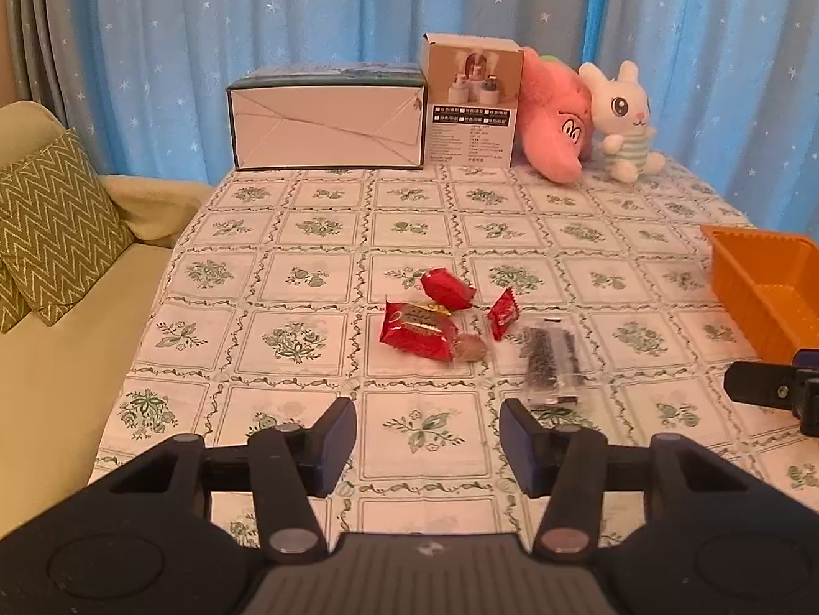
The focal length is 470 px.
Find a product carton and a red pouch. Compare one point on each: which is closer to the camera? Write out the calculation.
Product carton: at (470, 98), depth: about 61.4 cm
Red pouch: at (446, 288), depth: about 39.0 cm
Depths: 39.0 < 61.4
Closer: red pouch
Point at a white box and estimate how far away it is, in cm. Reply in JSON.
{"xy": [327, 125], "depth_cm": 60.0}
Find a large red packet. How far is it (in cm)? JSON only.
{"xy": [417, 330], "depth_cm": 35.0}
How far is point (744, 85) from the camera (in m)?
0.765
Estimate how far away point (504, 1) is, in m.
0.763
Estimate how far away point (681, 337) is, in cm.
39.8
